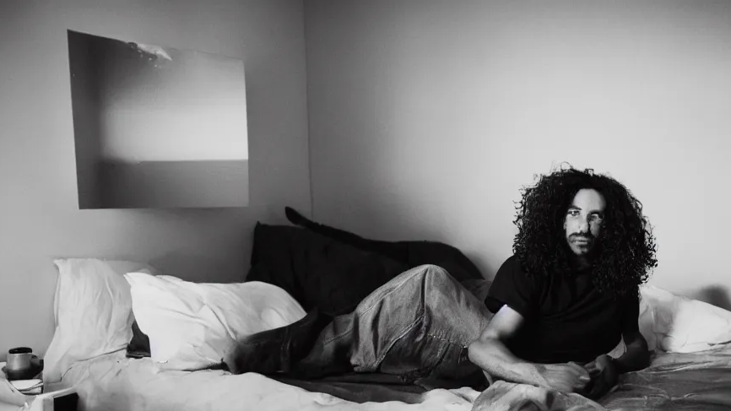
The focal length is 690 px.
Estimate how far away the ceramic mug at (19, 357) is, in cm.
205.3
